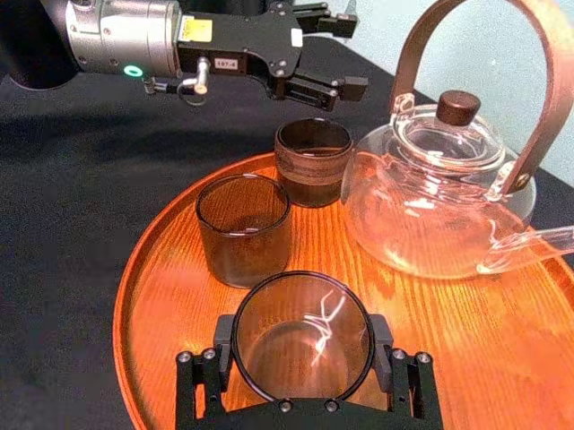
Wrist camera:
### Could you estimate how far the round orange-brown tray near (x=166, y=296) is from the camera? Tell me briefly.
About 25.4 cm from the camera.

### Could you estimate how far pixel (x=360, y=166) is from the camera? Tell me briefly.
About 27.2 cm from the camera.

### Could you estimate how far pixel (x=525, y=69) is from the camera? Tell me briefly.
About 39.3 cm from the camera.

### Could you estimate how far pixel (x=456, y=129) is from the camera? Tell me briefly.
About 24.4 cm from the camera.

